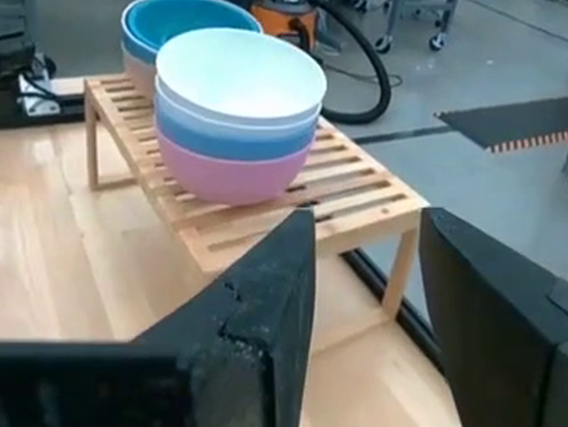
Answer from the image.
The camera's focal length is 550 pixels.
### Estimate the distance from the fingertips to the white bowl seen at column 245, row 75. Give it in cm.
38.6 cm.

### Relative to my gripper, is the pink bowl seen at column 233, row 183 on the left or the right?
Left.

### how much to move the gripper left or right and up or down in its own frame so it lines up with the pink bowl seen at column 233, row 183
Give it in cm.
8.0 cm to the left, then 14.7 cm down.

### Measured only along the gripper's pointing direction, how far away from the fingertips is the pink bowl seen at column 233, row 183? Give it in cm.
33.1 cm.

